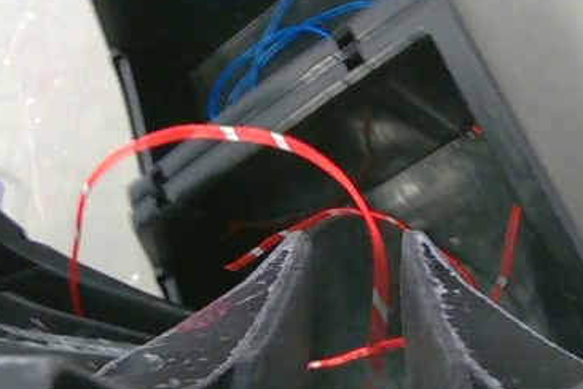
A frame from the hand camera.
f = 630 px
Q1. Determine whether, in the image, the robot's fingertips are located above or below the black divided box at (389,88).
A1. below

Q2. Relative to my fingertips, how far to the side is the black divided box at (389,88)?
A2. 10 mm right

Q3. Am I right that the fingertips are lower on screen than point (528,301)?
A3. no

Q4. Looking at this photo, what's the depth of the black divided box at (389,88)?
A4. 207 mm

